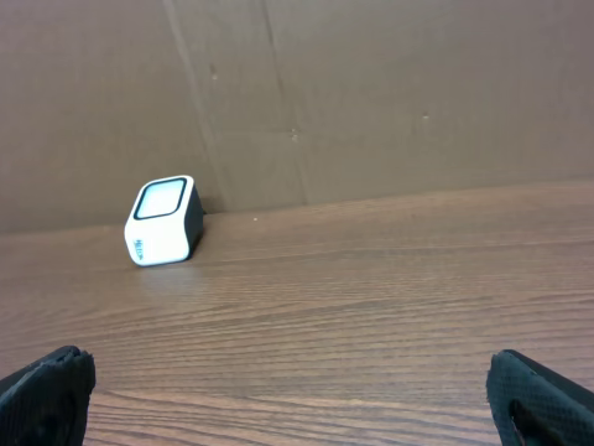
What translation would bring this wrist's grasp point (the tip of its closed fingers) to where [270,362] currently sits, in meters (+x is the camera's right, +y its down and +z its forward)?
(-0.024, 0.090, 0.263)

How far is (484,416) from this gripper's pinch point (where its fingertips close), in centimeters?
23.8

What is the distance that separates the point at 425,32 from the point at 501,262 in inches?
12.03

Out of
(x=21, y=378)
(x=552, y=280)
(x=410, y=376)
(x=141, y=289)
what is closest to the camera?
(x=21, y=378)

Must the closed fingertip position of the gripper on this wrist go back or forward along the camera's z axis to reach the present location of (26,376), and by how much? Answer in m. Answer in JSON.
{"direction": "back", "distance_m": 0.020}

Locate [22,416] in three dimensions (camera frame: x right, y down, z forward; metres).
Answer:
(-0.050, 0.035, 0.072)

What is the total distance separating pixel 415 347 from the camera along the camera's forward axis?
0.340 meters

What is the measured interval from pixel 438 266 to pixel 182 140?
1.479 ft

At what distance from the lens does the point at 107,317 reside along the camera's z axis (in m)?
0.478

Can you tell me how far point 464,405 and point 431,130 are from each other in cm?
39.6

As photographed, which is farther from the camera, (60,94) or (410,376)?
(60,94)

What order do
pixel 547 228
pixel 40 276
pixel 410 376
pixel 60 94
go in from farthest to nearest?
pixel 60 94 > pixel 40 276 > pixel 547 228 > pixel 410 376

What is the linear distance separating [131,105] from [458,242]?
54.0 centimetres

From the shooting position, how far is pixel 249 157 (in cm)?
65.2

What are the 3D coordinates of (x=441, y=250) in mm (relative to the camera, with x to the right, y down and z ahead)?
(167, 32, 463)

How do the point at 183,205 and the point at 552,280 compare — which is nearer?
the point at 552,280

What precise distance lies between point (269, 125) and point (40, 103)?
416mm

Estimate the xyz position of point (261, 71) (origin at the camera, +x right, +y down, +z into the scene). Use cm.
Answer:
(-5.1, -22.1, 58.2)

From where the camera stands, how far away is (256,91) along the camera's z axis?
0.598m

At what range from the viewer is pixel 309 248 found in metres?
0.531

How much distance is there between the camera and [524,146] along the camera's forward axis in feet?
1.812

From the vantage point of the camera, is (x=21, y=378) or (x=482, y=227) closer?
(x=21, y=378)

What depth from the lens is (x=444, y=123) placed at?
56.1cm

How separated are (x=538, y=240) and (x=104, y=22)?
0.662 meters

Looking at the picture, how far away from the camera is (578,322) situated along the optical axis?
0.327m

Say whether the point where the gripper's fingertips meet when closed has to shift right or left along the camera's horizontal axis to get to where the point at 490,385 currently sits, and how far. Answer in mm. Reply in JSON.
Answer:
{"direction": "right", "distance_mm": 46}

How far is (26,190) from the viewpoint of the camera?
798 mm
